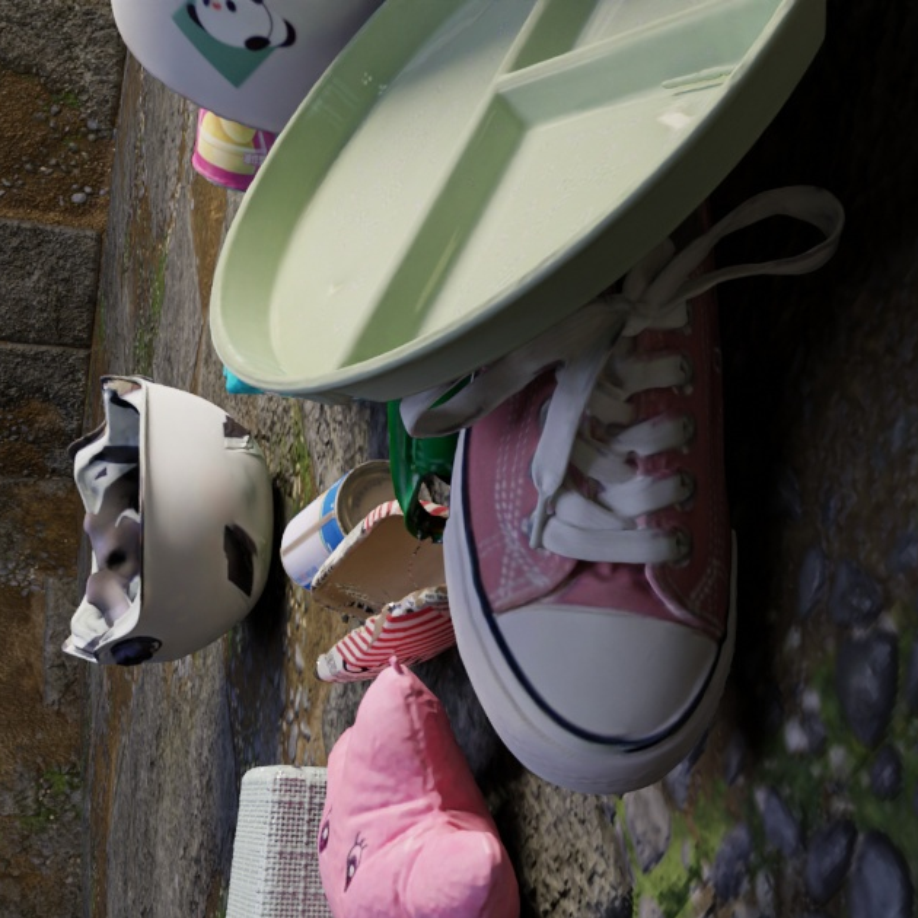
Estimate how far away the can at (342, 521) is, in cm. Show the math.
Endpoints: (283, 567), (390, 470)
Real size ≈ 8.0 cm
Size in pixels = sqrt((390 - 283)^2 + (567 - 470)^2) = 144 px
Focal length ≈ 1340 px
Depth = focal length * real size / size in pixels = 1340 * 8.0 / 144 = 74.4 cm
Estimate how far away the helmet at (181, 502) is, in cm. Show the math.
Endpoints: (136, 375), (136, 665)
Real size ≈ 22.9 cm
Size in pixels = 665 - 375 = 290 px
Depth = focal length * real size / size in pixels = 1340 * 22.9 / 290 = 105.8 cm
